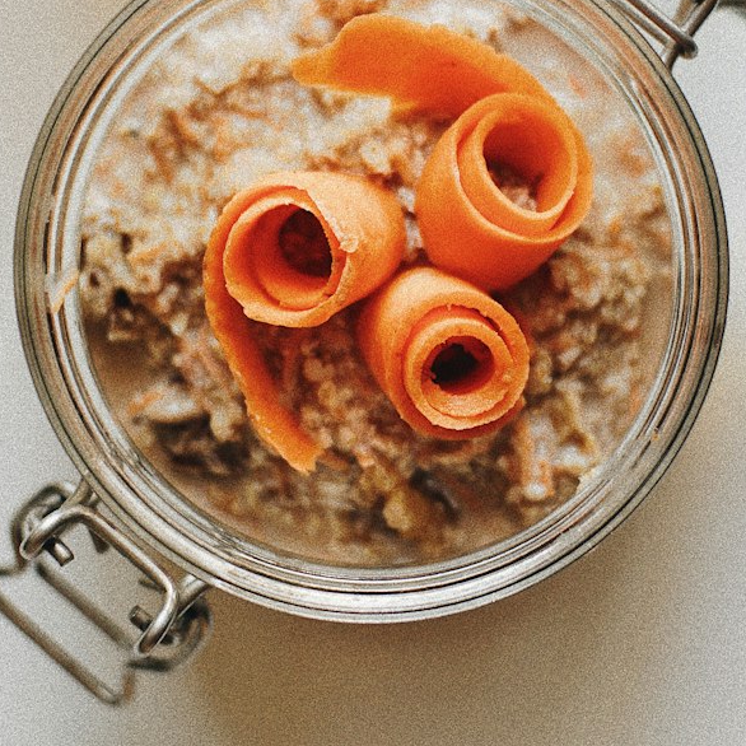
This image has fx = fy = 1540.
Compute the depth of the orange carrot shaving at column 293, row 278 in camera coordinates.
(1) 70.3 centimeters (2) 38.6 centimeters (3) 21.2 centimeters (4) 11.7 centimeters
3
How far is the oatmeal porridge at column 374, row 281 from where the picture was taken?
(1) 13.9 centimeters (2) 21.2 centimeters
2
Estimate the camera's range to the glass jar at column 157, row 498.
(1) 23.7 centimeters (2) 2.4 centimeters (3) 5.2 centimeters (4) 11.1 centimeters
1
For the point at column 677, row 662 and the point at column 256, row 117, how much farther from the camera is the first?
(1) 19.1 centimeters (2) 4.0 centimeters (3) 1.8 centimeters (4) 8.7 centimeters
2
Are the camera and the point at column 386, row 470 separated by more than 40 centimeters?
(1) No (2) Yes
1
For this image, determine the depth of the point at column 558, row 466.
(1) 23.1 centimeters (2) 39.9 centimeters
1
